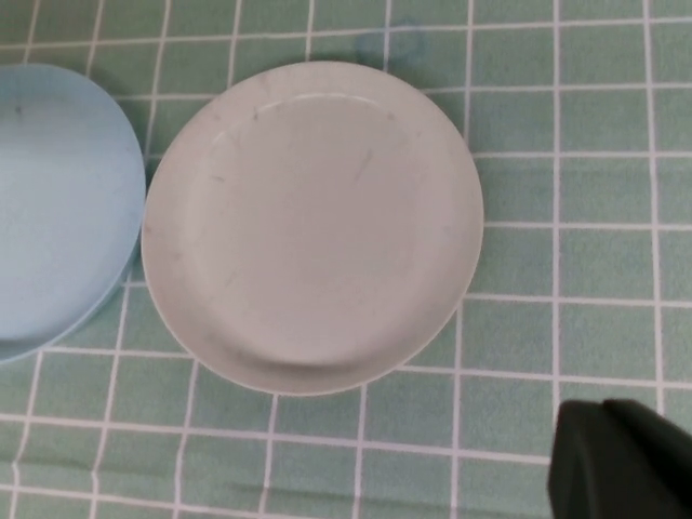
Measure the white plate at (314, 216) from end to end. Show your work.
Real size ~ 19.2 cm
Edges: (146, 210), (480, 245)
Apparent size = sqrt((480 - 146)**2 + (245 - 210)**2) = 336 px
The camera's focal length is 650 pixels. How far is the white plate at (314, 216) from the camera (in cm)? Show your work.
Depth = focal length * real size / apparent size = 650 * 19.2 / 336 = 37.1 cm
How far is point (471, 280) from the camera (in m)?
0.361
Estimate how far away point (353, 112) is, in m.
0.393
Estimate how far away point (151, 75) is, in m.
0.426
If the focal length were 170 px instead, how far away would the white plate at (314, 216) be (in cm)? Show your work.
Depth = focal length * real size / apparent size = 170 * 19.2 / 336 = 9.7 cm
